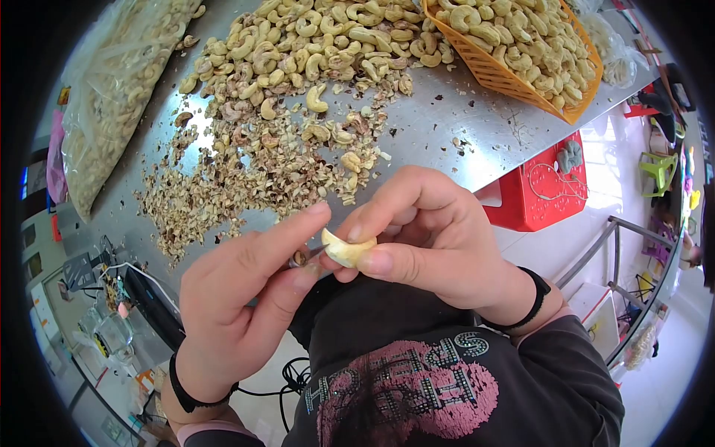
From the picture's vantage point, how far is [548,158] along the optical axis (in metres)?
0.391

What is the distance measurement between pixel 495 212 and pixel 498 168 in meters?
0.386

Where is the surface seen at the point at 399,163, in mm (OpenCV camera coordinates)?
(25, -66, 198)

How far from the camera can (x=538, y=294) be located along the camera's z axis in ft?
0.598

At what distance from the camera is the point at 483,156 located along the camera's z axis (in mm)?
197

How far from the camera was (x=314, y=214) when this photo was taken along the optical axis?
0.097 meters

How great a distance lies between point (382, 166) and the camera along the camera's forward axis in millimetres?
199

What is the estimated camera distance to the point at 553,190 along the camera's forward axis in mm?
419

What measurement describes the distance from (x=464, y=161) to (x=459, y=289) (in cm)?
14.0

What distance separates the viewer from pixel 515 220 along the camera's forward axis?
47.1cm

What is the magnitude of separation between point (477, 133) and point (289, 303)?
0.706 ft

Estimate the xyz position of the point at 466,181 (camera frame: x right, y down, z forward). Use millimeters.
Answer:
(92, -53, 204)

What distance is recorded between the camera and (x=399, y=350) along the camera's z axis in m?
0.217

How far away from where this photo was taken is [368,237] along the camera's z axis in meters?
0.103

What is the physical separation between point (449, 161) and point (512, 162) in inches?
2.98

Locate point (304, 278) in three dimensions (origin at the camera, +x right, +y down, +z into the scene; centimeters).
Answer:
(-3.2, 2.0, 10.5)
